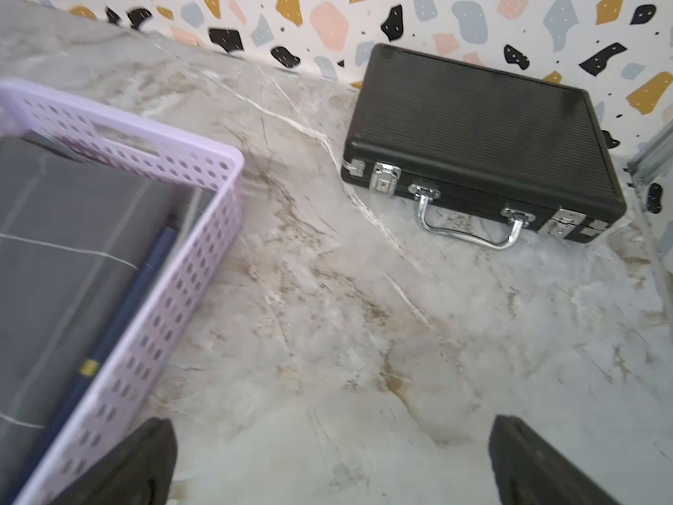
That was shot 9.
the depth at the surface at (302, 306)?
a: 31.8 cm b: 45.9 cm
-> a
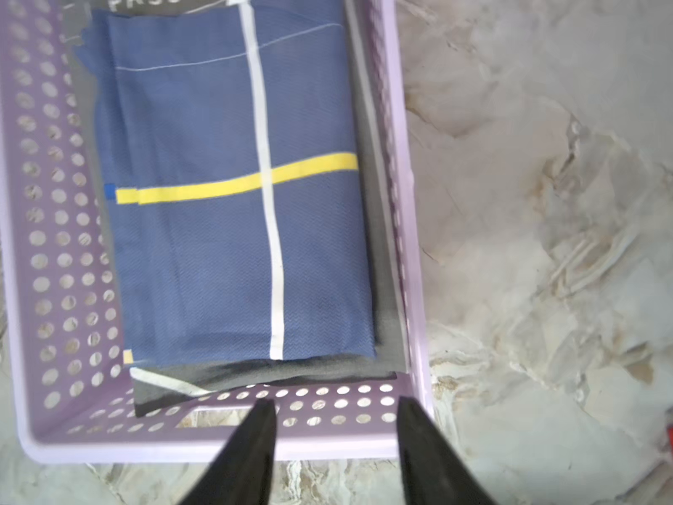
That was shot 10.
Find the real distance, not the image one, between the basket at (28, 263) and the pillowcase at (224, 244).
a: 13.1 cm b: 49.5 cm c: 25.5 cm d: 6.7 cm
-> a
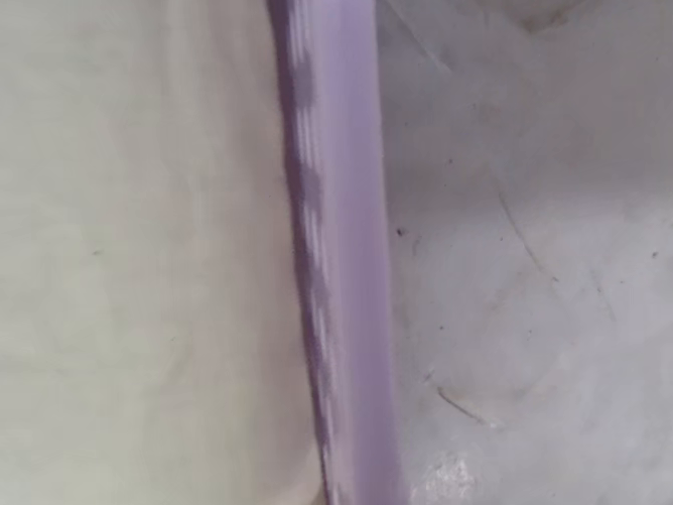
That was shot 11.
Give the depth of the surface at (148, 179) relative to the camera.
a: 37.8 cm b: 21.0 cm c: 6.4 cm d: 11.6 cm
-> d
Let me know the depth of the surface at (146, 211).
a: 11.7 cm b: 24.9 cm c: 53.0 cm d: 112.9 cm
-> a
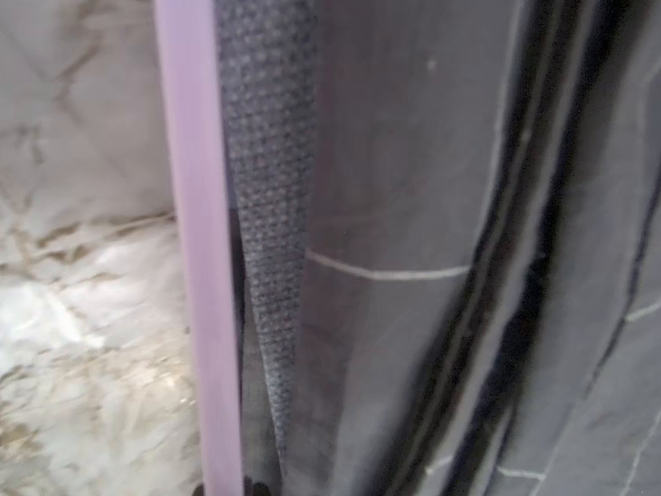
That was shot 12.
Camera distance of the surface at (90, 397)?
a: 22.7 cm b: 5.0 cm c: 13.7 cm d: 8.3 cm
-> c
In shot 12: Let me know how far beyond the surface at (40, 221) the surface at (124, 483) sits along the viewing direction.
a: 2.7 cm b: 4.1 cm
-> b
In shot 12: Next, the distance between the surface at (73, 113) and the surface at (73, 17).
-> 2.5 cm.
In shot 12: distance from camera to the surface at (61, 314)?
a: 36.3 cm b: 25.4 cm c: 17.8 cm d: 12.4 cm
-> d
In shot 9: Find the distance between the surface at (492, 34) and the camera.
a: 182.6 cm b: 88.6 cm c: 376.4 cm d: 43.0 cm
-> d
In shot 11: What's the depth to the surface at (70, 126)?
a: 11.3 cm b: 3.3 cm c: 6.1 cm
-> a
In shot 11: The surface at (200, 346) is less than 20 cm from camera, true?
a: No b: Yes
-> b
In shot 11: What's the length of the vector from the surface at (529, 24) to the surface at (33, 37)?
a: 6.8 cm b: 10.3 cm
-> b
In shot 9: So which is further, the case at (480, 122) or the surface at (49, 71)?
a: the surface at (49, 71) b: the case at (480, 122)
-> a
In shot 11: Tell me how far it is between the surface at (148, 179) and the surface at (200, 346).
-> 2.7 cm.
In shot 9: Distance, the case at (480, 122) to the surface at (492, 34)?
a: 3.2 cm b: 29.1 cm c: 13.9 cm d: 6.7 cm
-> c
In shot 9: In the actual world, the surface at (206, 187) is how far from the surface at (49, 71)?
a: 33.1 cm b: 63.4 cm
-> a
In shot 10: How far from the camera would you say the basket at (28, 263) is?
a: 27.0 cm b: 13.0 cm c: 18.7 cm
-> c
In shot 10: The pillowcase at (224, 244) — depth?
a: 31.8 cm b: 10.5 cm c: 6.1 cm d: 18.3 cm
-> d
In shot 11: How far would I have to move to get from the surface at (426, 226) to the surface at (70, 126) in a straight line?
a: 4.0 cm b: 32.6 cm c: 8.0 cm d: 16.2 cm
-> c
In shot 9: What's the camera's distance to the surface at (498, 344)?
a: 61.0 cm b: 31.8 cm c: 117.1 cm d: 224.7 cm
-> b
